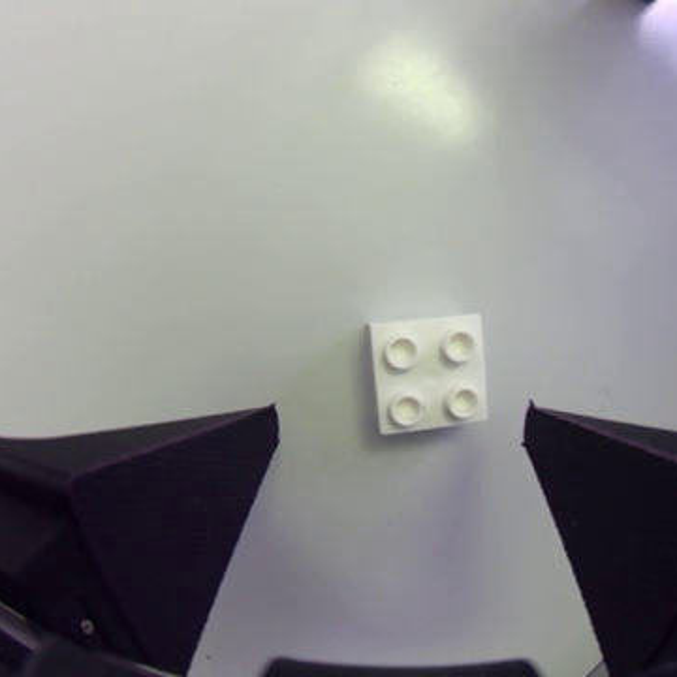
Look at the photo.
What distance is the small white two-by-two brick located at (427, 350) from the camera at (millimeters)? Close to 127 mm.
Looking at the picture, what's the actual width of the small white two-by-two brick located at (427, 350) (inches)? I'd say 1.3 in.
